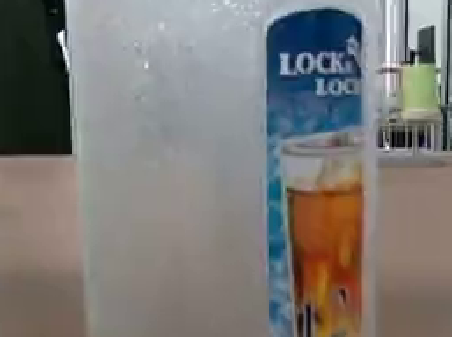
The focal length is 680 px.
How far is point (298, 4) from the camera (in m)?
0.17
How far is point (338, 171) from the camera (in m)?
0.18
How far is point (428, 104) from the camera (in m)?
1.22
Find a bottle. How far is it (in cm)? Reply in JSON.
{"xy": [227, 176], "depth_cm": 16.9}
